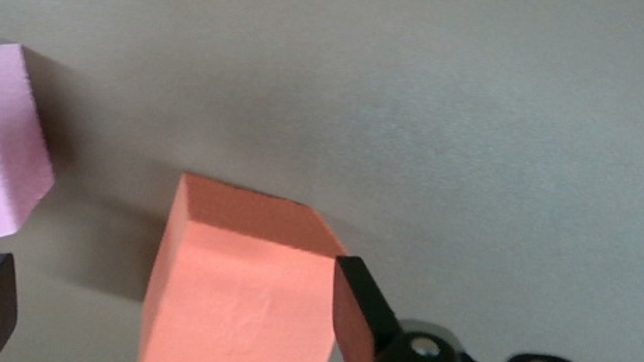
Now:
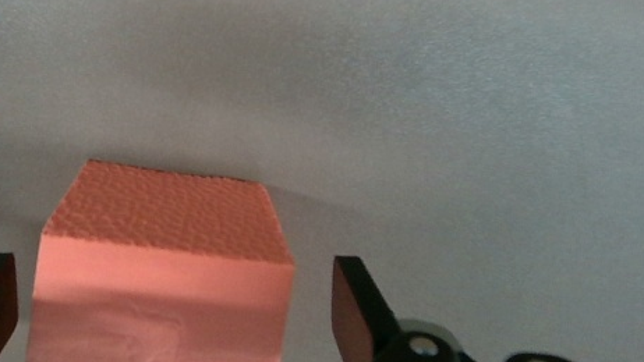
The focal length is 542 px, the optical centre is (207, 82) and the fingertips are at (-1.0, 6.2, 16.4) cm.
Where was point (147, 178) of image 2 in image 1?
[233, 192]
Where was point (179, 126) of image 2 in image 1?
[258, 157]
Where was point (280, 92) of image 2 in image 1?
[340, 143]
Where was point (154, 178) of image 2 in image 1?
[237, 192]
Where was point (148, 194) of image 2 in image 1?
[237, 202]
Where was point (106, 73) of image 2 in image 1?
[207, 111]
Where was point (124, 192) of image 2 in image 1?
[222, 199]
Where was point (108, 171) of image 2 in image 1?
[207, 185]
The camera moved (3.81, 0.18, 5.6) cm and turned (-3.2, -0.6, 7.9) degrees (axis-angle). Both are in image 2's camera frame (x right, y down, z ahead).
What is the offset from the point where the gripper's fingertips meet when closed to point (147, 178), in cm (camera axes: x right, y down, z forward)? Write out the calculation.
Same point in image 1: (233, 192)
Lens distortion: small
With the camera's turn undone = (233, 192) rotated by (3.2, 0.6, -7.9) degrees = (251, 156)
Disparity in x = 251 - 147 = 104 px
Pixels from centre = 251 - 207 = 44 px
Depth = (focal length * move right - pixels from centre * move ahead) / disparity = (542 * 3.81 - 44 * 5.6) / 104 = (2065.02 - 246.4) / 104 = 1818.62 / 104 = 17.5 cm
Right of the camera = (x - centre x) * depth / focal length = (147 - 207) * 17.5 / 542 = -1.9 cm
Down from the camera = (y - centre y) * depth / focal length = (178 - 82) * 17.5 / 542 = 3.1 cm
Offset = (right, down, depth) - fingertips = (-1.9, 3.1, 17.5) - (-1.0, 6.2, 16.4) = (-0.9, -3.1, 1.1) cm
Would the fingertips close on that exact spot? no
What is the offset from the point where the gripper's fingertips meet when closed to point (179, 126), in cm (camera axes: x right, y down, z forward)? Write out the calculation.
Same point in image 1: (258, 157)
Lens distortion: small
With the camera's turn undone = (258, 157) rotated by (3.2, 0.6, -7.9) degrees = (271, 118)
Disparity in x = 271 - 179 = 92 px
Pixels from centre = 271 - 207 = 64 px
Depth = (focal length * move right - pixels from centre * move ahead) / disparity = (542 * 3.81 - 64 * 5.6) / 92 = (2065.02 - 358.4) / 92 = 1706.62 / 92 = 18.6 cm
Right of the camera = (x - centre x) * depth / focal length = (179 - 207) * 18.6 / 542 = -1.0 cm
Down from the camera = (y - centre y) * depth / focal length = (126 - 82) * 18.6 / 542 = 1.5 cm
Offset = (right, down, depth) - fingertips = (-1.0, 1.5, 18.6) - (-1.0, 6.2, 16.4) = (0.0, -4.7, 2.2) cm
Would the fingertips close on that exact spot? no
